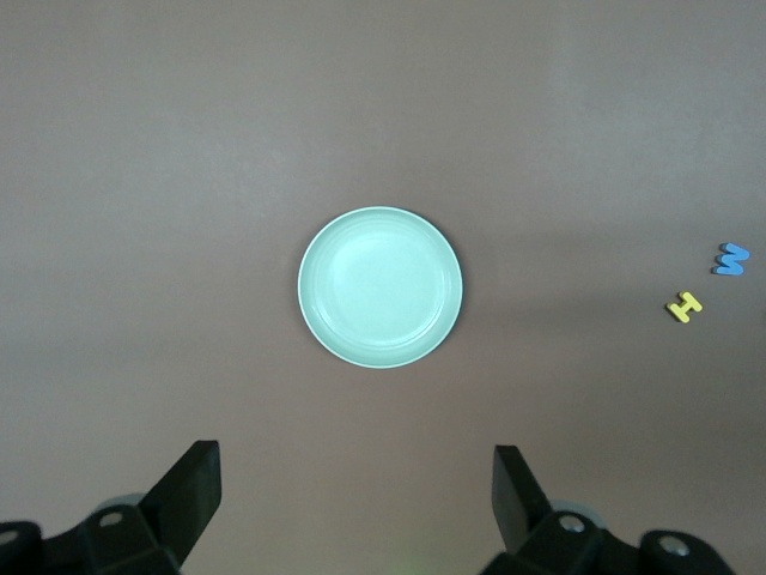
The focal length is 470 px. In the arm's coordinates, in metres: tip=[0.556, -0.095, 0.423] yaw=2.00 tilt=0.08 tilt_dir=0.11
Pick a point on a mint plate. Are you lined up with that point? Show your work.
Mint plate: pixel (380, 289)
Going straight down, the gripper lands at: (386, 287)
Offset right in the image ~ -0.008 m
Offset up in the image ~ -0.002 m
Image right, in the arm's axes = (cos(yaw), sin(yaw)) = (cos(2.00), sin(2.00)) = (-0.416, 0.909)
Image up, in the arm's axes = (-sin(yaw), cos(yaw)) = (-0.909, -0.416)
Move = offset right * image right + offset up * image up = -0.008 * (-0.416, 0.909) + (-0.002) * (-0.909, -0.416) = (0.005, -0.006) m
New position = tip + move = (0.556, -0.095) + (0.005, -0.006) = (0.561, -0.101) m
Distance to move = sqrt(0.005**2 + (-0.006)**2) = 0.008 m
Lined up (within 0.02 m)? 0.008 < 0.02, so yes
